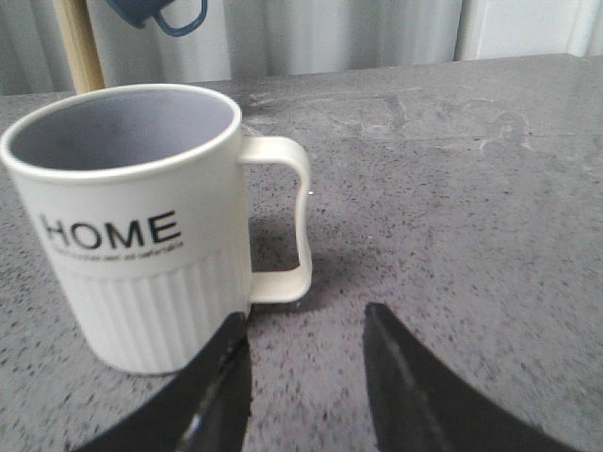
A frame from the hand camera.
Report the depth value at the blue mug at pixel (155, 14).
32.8 cm
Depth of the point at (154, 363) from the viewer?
18.8 cm
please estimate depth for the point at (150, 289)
16.4 cm
